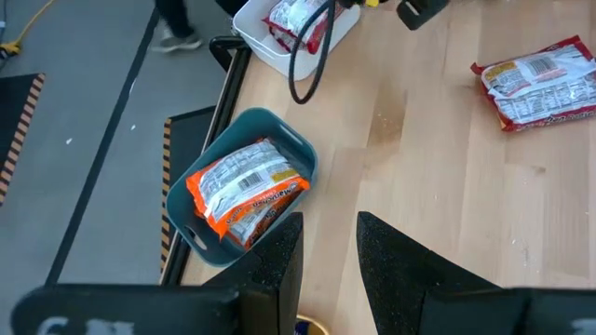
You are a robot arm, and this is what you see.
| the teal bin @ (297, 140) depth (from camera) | 42.0 cm |
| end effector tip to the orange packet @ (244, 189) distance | 28.4 cm |
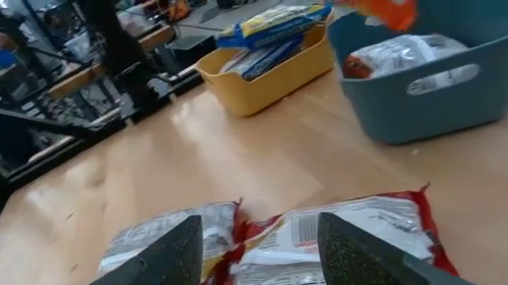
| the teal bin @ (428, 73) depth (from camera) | 24.1 cm |
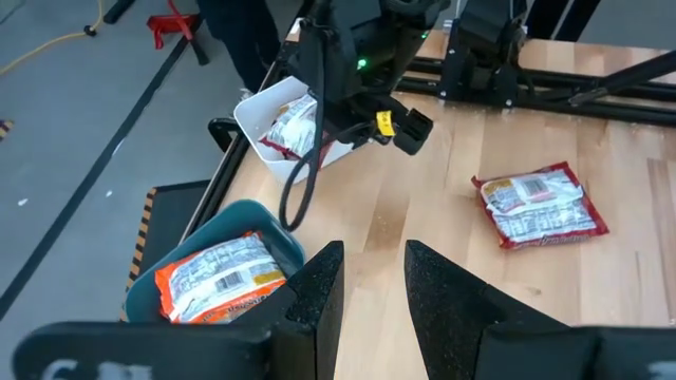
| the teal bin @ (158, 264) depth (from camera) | 42.9 cm |
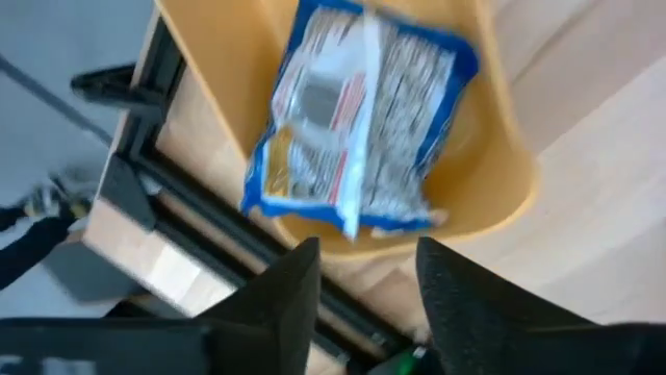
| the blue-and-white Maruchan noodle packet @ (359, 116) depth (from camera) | 16.9 cm |
